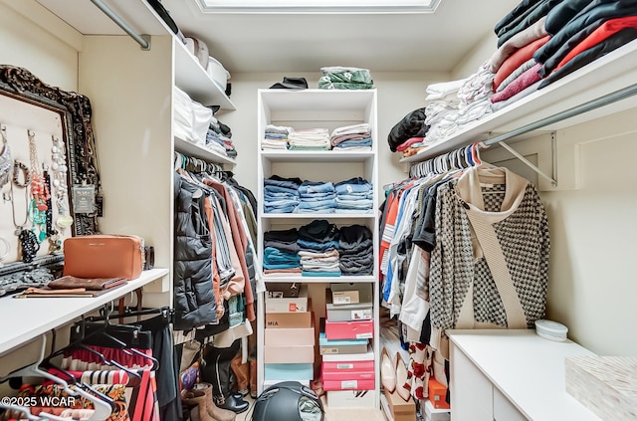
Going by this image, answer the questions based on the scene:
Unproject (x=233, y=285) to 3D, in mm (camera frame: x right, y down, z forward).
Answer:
(-429, 376, 1521)

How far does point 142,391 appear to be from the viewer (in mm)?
862

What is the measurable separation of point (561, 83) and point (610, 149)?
50cm

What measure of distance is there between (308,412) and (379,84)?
2.28 metres

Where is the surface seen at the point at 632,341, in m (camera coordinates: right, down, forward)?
(1.05, 0.44, 1.01)

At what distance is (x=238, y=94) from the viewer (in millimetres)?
2365

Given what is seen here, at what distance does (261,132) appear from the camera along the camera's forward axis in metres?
2.01

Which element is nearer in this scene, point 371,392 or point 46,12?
point 46,12

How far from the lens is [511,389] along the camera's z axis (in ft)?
2.97

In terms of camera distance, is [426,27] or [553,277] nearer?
[553,277]

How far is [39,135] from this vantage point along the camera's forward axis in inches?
39.1

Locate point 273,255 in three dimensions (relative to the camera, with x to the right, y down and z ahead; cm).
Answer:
(-30, 30, 202)

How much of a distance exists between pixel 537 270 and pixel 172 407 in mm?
1570

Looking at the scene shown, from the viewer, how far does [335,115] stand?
92.4 inches

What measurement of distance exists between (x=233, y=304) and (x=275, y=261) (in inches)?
19.3

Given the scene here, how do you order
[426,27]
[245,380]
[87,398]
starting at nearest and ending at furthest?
1. [87,398]
2. [426,27]
3. [245,380]

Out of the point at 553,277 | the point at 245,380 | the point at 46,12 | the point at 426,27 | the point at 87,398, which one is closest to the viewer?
the point at 87,398

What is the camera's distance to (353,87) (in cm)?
202

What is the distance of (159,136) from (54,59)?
427 mm

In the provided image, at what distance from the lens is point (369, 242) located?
2.02 meters

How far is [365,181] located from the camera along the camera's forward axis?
2.11 meters

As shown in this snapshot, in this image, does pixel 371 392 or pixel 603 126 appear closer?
pixel 603 126

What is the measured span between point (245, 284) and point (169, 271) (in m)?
0.46
